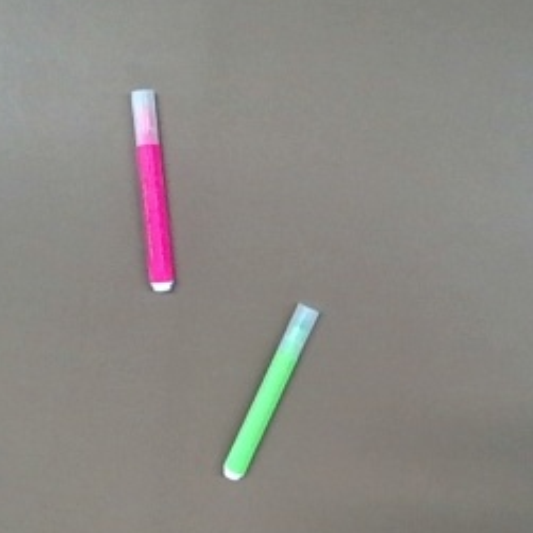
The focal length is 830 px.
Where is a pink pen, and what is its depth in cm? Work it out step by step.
Location: (141, 100)
Endpoints: (143, 89), (163, 292)
Span in the image = √((163 − 143)² + (292 − 89)²) = 204 px
Actual span ≈ 13.3 cm
Distance = focal length × actual span ÷ span in the image = 830 × 13.3 ÷ 204 = 54.1 cm
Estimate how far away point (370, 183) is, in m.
0.550
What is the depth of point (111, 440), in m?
0.581
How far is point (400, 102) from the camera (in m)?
0.542
